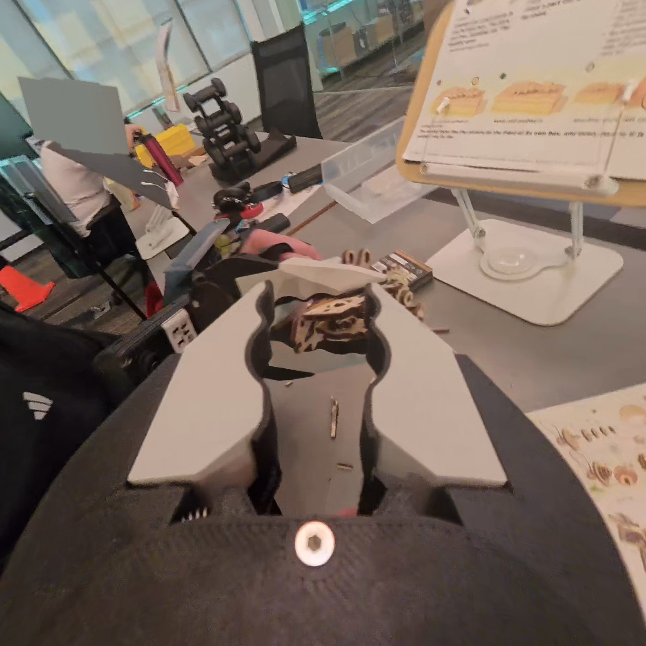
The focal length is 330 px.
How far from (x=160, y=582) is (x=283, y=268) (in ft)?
0.551

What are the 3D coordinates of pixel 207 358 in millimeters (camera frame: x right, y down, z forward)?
(-32, 10, 90)

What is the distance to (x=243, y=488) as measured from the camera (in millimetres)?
74

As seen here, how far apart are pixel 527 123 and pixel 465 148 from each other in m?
0.068

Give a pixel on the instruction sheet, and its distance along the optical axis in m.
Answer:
(555, 64), 0.344 m

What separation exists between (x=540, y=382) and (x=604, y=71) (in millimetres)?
317

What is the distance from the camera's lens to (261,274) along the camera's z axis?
8.25 inches

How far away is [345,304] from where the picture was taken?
172mm

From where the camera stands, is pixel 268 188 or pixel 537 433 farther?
pixel 268 188

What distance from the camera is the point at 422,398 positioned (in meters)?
0.080

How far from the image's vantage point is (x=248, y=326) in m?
0.102

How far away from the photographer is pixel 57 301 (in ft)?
9.471

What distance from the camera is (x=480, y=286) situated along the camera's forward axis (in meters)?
0.497

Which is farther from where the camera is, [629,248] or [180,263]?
[180,263]

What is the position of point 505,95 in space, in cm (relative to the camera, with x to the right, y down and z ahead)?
(21.0, -26.4, 37.9)

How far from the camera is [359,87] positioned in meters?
4.061

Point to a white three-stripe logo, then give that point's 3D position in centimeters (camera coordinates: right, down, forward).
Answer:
(37, 410), at (-22.8, 6.9, 25.9)

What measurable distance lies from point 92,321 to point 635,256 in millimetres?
2924

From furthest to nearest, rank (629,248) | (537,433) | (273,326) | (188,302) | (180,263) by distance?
1. (180,263)
2. (629,248)
3. (188,302)
4. (273,326)
5. (537,433)
